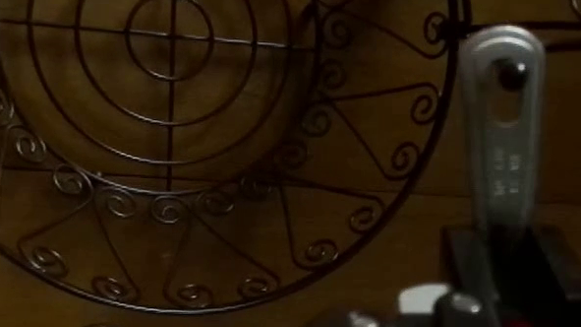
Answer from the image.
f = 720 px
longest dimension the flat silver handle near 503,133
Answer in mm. ~44 millimetres
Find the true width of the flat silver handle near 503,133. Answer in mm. ~16 millimetres
